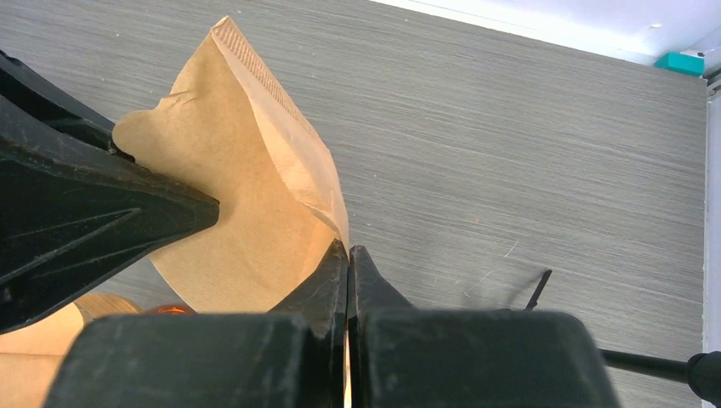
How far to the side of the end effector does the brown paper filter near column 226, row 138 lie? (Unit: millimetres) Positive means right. -45
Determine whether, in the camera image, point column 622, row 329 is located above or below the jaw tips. below
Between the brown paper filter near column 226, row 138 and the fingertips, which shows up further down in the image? the fingertips
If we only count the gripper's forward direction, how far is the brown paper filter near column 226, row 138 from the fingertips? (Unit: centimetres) 2.6
